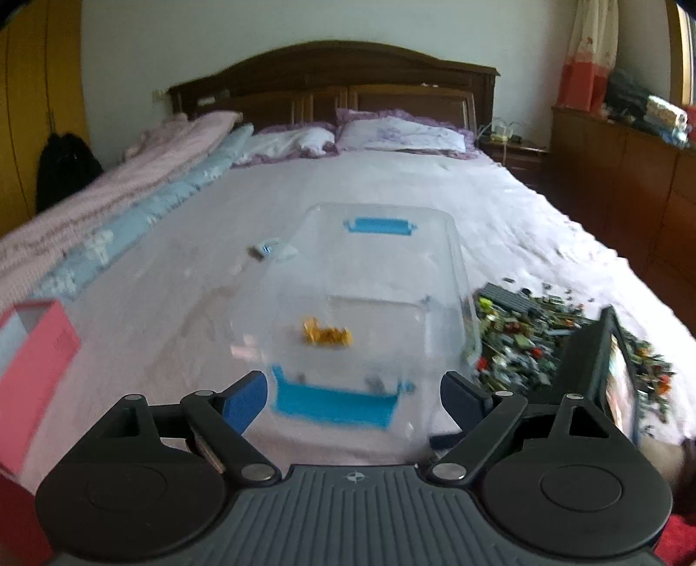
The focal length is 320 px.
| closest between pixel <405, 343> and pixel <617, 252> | Pixel <405, 343> |
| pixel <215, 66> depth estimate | 159 centimetres |
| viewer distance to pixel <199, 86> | 164 centimetres |
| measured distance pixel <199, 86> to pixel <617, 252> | 270 centimetres |
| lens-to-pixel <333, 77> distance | 164 centimetres |
